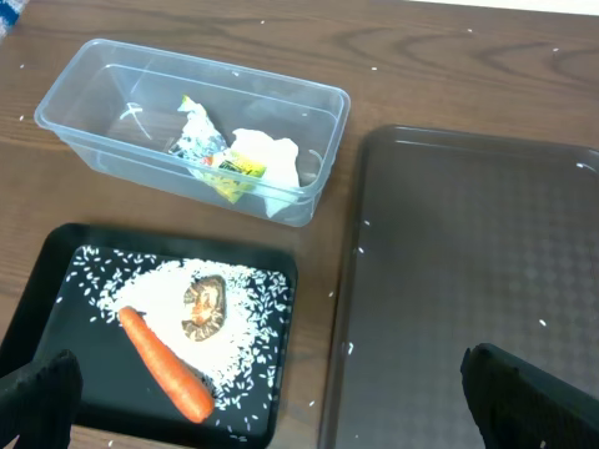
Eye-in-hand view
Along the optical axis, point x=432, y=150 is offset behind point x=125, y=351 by 0.104 meters.
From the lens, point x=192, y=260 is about 0.438 meters away.
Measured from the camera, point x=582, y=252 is 0.443 meters away.
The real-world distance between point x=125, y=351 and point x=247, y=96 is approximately 0.304 meters.
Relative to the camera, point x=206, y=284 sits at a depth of 0.408 meters.
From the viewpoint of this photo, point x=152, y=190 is 0.477 meters away.
